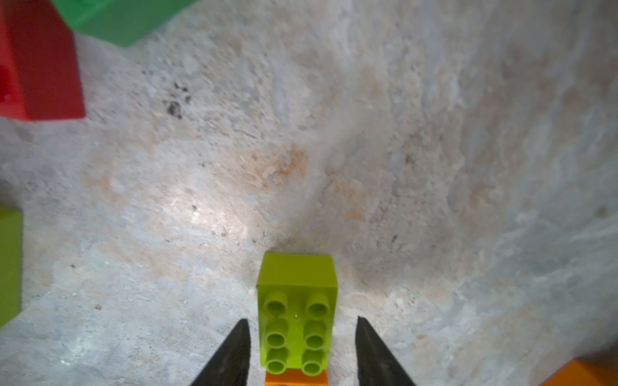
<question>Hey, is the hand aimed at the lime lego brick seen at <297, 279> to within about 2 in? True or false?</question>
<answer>True.</answer>
